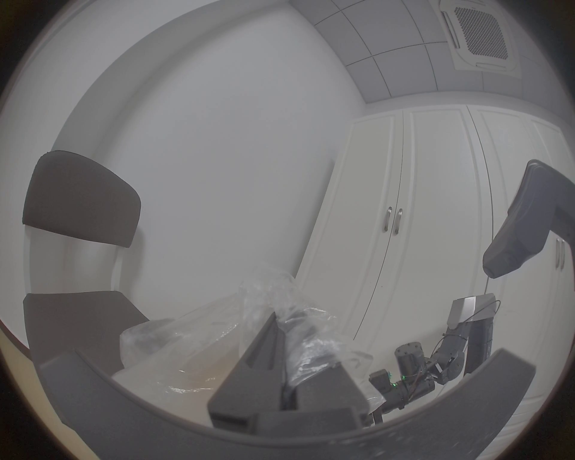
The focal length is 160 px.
whats closer to the camera the spot at (367, 324) or the spot at (313, 254)
The spot at (367, 324)
between the spot at (272, 212) and the spot at (357, 327) which is further from camera
The spot at (272, 212)
which one closer to camera, the spot at (363, 294) or the spot at (353, 172)?
The spot at (363, 294)
The spot at (380, 258) is how far from the camera? Roughly is fine.
55 cm
So how far is the spot at (367, 324) from the spot at (363, 294)? Roughly is fine.
12 cm
